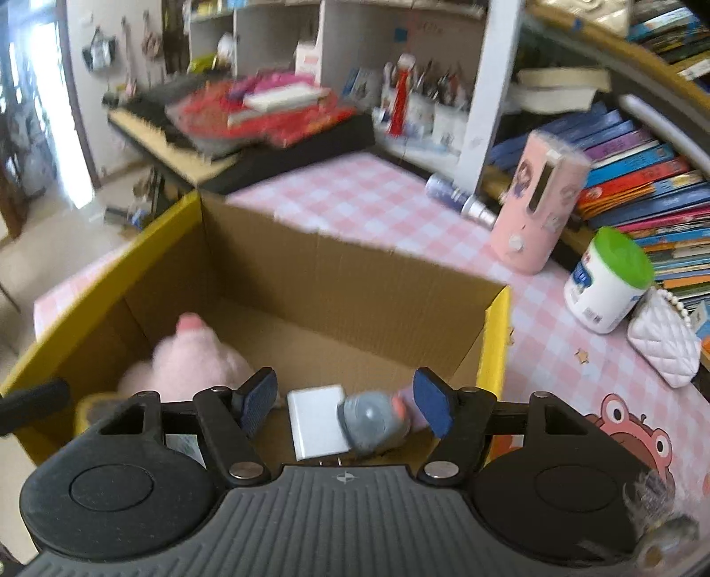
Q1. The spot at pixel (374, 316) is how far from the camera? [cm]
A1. 24.7

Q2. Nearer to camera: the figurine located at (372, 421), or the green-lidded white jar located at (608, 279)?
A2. figurine

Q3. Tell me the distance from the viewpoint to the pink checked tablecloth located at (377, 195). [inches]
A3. 18.5

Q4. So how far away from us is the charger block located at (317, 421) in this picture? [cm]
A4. 21.3

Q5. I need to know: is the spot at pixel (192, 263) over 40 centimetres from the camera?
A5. no

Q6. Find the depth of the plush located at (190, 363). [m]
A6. 0.183

